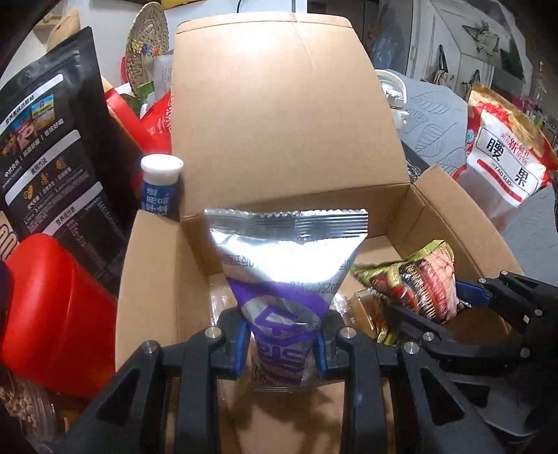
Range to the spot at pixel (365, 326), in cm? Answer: Maybe 15.1cm.
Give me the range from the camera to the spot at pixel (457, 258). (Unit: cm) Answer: Its depth is about 14.9cm.
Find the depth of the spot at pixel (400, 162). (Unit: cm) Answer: Somewhere near 19.2cm.
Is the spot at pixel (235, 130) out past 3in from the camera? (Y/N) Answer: Y
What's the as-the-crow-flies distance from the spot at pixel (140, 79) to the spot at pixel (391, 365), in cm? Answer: About 50.0cm, straight-line.
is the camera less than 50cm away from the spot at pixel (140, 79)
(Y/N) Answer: Y
